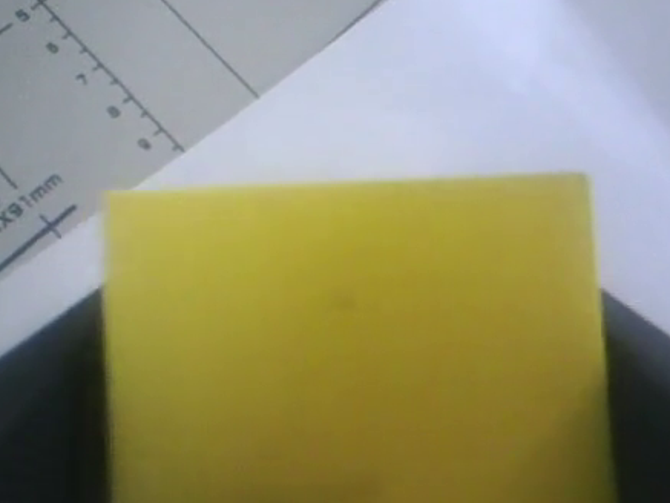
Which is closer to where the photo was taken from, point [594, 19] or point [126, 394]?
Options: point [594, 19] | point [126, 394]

point [126, 394]

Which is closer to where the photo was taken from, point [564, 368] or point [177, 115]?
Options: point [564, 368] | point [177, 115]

point [564, 368]

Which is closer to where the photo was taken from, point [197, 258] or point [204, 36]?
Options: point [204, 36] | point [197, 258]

point [197, 258]

